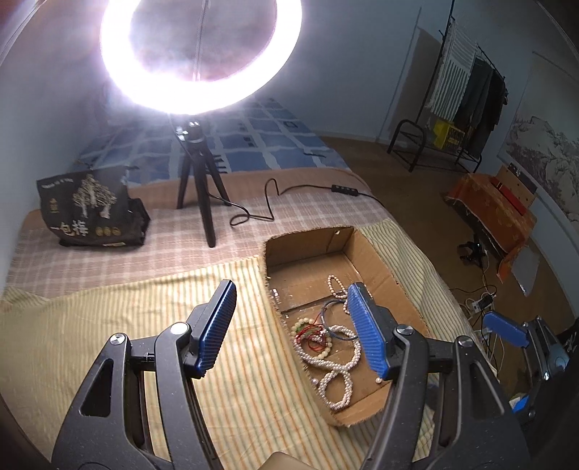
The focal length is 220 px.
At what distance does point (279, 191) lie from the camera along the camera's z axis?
1.667ft

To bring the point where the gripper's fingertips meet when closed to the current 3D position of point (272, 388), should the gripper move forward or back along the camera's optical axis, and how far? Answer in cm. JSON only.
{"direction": "forward", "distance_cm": 8.9}

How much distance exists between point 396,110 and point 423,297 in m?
2.079

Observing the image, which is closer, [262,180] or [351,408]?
[351,408]

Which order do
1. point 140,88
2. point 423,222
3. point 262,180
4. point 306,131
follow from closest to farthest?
point 140,88 < point 262,180 < point 306,131 < point 423,222

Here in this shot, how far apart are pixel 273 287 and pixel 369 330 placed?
0.248 m

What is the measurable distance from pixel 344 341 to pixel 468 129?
2504mm

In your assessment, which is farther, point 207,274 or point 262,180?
point 262,180

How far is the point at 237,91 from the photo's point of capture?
25.4 centimetres

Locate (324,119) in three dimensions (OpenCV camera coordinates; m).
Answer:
(0.290, -0.916, 1.714)

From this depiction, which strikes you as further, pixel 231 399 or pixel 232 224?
pixel 232 224

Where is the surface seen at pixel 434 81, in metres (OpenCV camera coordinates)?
(1.189, -1.201, 1.245)

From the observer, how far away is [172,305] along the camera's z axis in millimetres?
271

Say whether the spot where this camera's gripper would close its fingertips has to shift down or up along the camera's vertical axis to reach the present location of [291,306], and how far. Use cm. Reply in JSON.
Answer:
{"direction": "down", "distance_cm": 7.5}

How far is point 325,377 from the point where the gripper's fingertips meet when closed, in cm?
18.5

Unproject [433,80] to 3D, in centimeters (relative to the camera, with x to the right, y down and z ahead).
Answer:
(116.4, -120.3, 123.0)

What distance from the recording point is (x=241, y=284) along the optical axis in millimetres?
321

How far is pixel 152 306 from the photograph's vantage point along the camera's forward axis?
0.856 ft

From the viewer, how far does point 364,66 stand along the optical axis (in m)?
1.412

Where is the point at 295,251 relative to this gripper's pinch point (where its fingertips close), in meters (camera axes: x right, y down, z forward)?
(0.008, 0.003, 0.219)

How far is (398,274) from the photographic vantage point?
1.244 feet

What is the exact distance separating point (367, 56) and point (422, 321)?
1.931 metres

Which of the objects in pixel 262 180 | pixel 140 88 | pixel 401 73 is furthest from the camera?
pixel 401 73

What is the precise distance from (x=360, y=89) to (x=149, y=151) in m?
1.715

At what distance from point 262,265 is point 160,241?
211 mm

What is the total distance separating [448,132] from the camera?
1.560m

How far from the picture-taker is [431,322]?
1.031 feet
